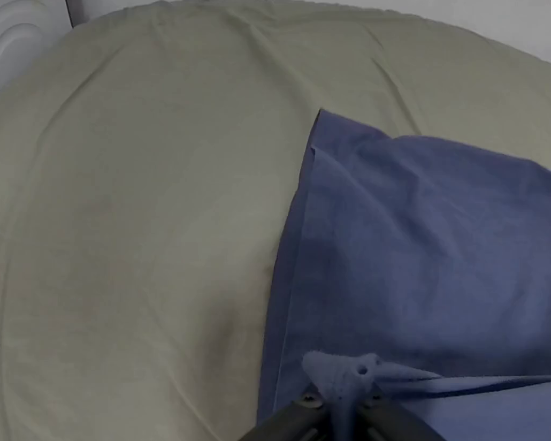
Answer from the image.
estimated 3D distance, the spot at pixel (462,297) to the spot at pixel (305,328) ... 0.097 metres
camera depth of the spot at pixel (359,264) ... 0.173 metres
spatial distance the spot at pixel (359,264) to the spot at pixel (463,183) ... 0.117 metres
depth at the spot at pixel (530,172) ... 0.207 metres
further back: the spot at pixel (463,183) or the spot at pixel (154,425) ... the spot at pixel (463,183)
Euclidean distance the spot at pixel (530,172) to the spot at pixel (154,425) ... 0.344 metres
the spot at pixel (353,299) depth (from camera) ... 0.161 metres
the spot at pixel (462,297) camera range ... 0.155 metres
